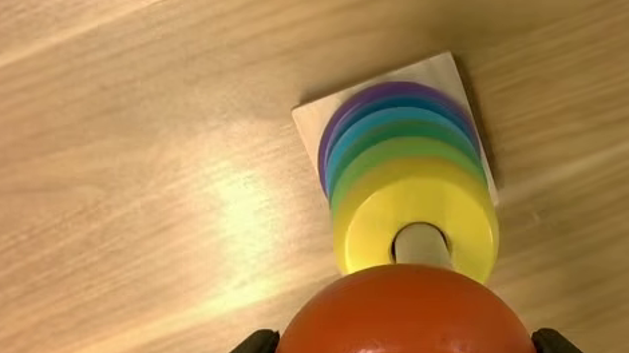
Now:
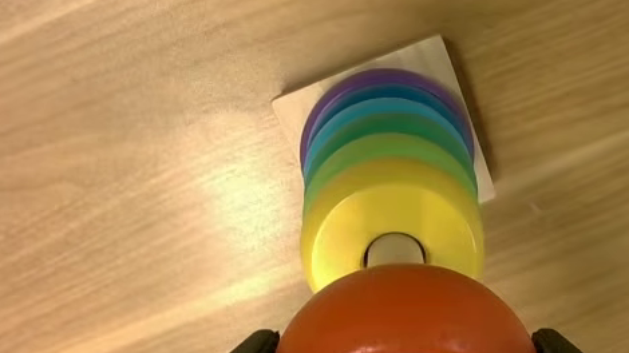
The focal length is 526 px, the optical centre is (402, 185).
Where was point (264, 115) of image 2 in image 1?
[283, 124]
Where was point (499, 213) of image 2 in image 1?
[503, 219]
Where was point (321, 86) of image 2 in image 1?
[338, 97]
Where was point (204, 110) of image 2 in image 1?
[225, 118]
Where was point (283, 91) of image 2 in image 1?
[301, 101]
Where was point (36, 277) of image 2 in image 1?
[56, 276]
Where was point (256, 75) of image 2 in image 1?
[276, 86]
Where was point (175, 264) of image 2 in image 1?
[191, 265]
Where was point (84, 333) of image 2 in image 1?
[99, 332]
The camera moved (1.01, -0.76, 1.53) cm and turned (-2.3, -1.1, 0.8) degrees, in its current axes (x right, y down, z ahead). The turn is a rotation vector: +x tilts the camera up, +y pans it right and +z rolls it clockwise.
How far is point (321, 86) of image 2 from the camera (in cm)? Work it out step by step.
In image 1: (338, 97)
Lens distortion: small
With the camera's turn undone = (338, 97) rotated by (2.3, 1.1, -0.8) degrees = (346, 76)
Shift in x = 346 - 321 = 25 px
Pixels from centre = 346 - 402 = -56 px
Depth = (focal length * move right - pixels from centre * move ahead) / shift = (526 * 1.01 - (-56) * 1.53) / 25 = (531.26 - (-85.68)) / 25 = 616.94 / 25 = 24.7 cm
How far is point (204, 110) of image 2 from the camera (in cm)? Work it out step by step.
In image 1: (225, 118)
Lens distortion: small
With the camera's turn undone = (225, 118) rotated by (2.3, 1.1, -0.8) degrees = (234, 99)
Shift in x = 234 - 204 = 30 px
Pixels from centre = 234 - 402 = -168 px
Depth = (focal length * move right - pixels from centre * move ahead) / shift = (526 * 1.01 - (-168) * 1.53) / 30 = (531.26 - (-257.04)) / 30 = 788.3 / 30 = 26.3 cm
